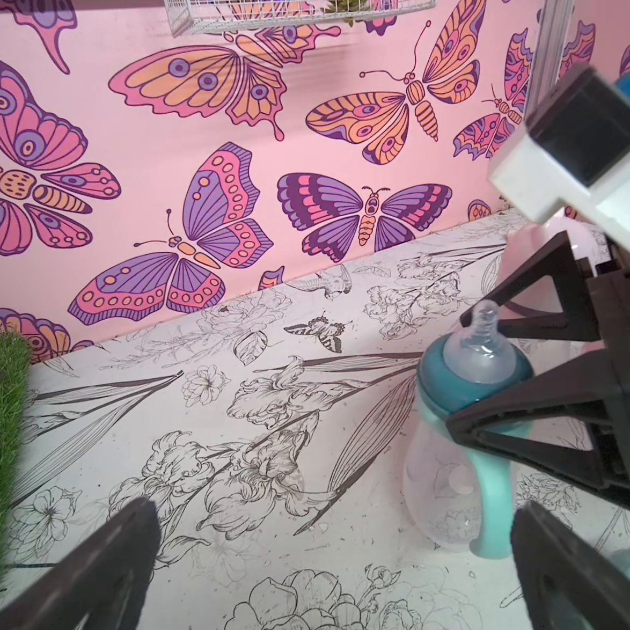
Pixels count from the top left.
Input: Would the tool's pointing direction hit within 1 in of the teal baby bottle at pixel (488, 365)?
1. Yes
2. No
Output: 2
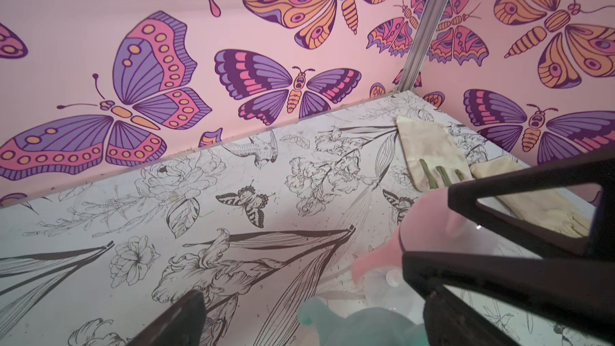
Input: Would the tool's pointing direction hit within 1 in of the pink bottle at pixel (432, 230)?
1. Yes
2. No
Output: 2
